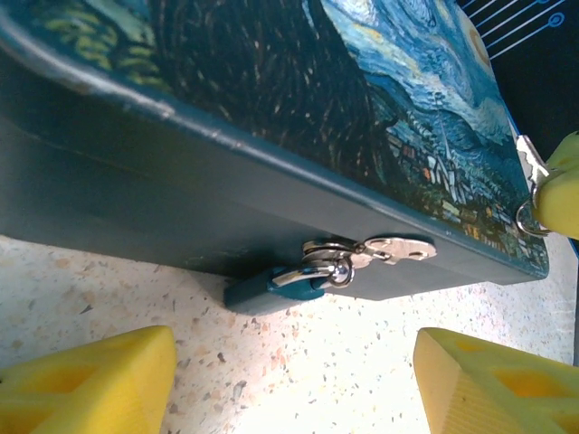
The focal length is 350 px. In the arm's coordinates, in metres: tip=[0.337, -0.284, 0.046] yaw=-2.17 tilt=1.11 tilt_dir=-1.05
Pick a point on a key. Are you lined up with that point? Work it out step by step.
Key: at (531, 162)
Spot straight below the gripper: (226, 354)
Offset right in the picture: about 0.056 m
Offset up in the picture: about 0.056 m
Picture right, in the arm's axes = (cos(yaw), sin(yaw)) = (cos(-2.17), sin(-2.17)) = (-0.564, -0.826)
Picture up, in the arm's axes = (-sin(yaw), cos(yaw)) = (0.826, -0.564)
Move = offset right * picture right + offset up * picture up = 0.056 * (-0.564, -0.826) + 0.056 * (0.826, -0.564) = (0.015, -0.078) m
Goal = tip + move = (0.337, -0.284) + (0.015, -0.078) = (0.352, -0.362) m
Length of the move = sqrt(0.015^2 + (-0.078)^2) = 0.079 m
Lined up (within 0.02 m)? 0.079 >= 0.02, so no
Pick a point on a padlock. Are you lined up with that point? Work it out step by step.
Padlock: at (270, 289)
Spot straight below the gripper: (226, 354)
Offset right in the picture: about -0.003 m
Offset up in the picture: about 0.016 m
Picture right, in the arm's axes = (cos(yaw), sin(yaw)) = (cos(-2.17), sin(-2.17)) = (-0.564, -0.826)
Picture up, in the arm's axes = (-sin(yaw), cos(yaw)) = (0.826, -0.564)
Move = offset right * picture right + offset up * picture up = -0.003 * (-0.564, -0.826) + 0.016 * (0.826, -0.564) = (0.015, -0.007) m
Goal = tip + move = (0.337, -0.284) + (0.015, -0.007) = (0.352, -0.291) m
Length of the move = sqrt(0.015^2 + (-0.007)^2) = 0.017 m
Lined up (within 0.02 m)? 0.017 < 0.02, so yes
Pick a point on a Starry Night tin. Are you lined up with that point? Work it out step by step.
Starry Night tin: at (272, 108)
Spot straight below the gripper: (226, 354)
Offset right in the picture: about -0.039 m (measured parallel to the ground, though from here the point appears right of the landing spot)
Offset up in the picture: about 0.029 m
Picture right, in the arm's axes = (cos(yaw), sin(yaw)) = (cos(-2.17), sin(-2.17)) = (-0.564, -0.826)
Picture up, in the arm's axes = (-sin(yaw), cos(yaw)) = (0.826, -0.564)
Move = offset right * picture right + offset up * picture up = -0.039 * (-0.564, -0.826) + 0.029 * (0.826, -0.564) = (0.046, 0.016) m
Goal = tip + move = (0.337, -0.284) + (0.046, 0.016) = (0.383, -0.268) m
Length of the move = sqrt(0.046^2 + 0.016^2) = 0.049 m
Lined up (within 0.02 m)? 0.049 >= 0.02, so no
